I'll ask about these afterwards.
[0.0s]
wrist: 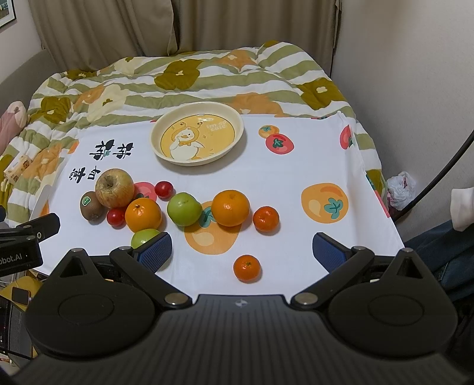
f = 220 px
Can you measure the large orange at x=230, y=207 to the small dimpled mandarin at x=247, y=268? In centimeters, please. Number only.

9.0

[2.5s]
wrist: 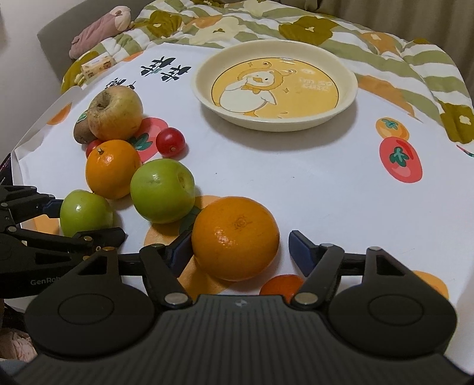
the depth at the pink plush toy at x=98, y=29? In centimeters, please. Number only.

78.0

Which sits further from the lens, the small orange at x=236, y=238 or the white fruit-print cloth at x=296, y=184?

white fruit-print cloth

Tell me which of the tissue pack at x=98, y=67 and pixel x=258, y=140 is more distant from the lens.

tissue pack at x=98, y=67

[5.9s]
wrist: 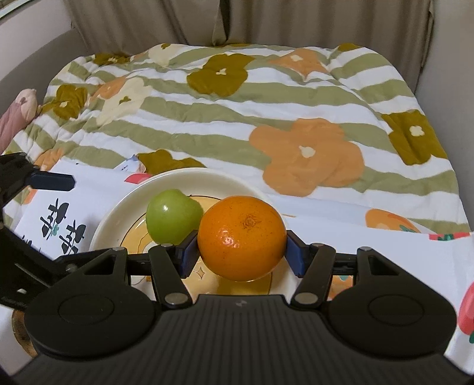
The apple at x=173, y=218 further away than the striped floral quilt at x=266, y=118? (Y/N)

N

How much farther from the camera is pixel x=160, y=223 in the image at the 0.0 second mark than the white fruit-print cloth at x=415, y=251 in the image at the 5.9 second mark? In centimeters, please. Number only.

17.0

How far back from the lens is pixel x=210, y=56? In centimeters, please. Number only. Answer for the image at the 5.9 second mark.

82.9

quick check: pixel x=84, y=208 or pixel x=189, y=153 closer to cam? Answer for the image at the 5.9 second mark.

pixel x=84, y=208

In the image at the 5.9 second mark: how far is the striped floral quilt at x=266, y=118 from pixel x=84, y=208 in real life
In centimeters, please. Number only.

49.8

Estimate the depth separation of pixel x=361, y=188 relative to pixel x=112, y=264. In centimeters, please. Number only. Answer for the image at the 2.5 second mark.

11.1

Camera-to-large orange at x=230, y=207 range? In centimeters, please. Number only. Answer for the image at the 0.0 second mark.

32.0

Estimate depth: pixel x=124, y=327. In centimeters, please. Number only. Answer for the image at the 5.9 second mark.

4.0

